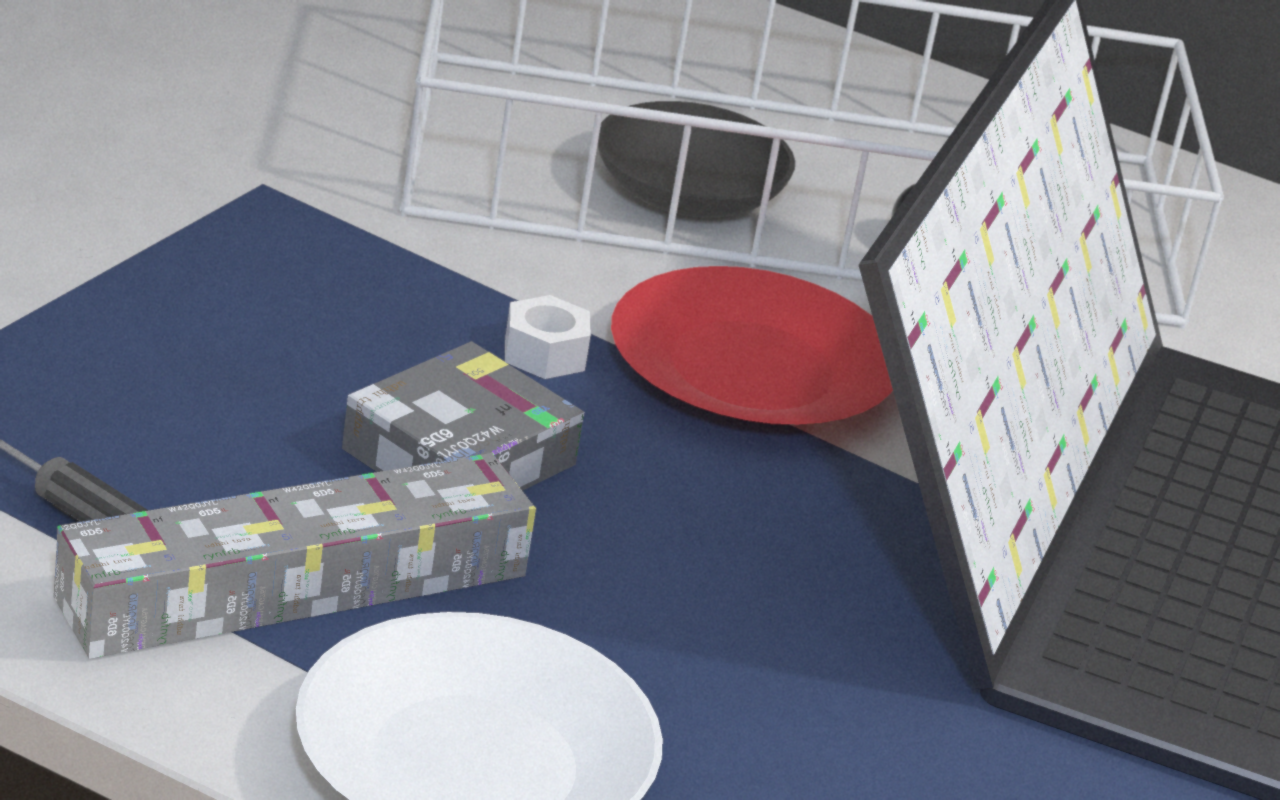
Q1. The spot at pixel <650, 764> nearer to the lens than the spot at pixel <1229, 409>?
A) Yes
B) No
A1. A) Yes

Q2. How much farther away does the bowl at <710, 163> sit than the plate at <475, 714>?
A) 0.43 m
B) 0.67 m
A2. A) 0.43 m

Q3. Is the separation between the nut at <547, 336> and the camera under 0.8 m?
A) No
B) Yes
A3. A) No

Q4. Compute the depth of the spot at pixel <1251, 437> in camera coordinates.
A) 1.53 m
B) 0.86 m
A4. A) 1.53 m

